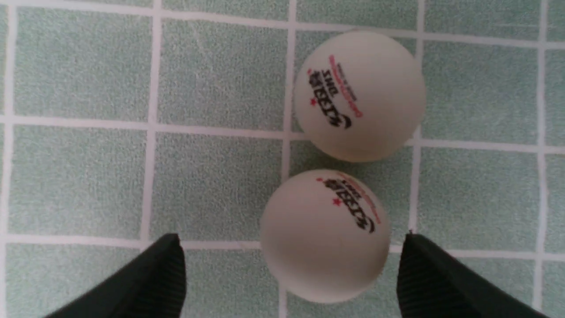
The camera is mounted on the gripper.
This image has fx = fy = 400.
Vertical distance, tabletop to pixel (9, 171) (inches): 0
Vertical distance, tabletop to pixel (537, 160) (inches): 0
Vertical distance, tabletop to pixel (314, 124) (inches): 1
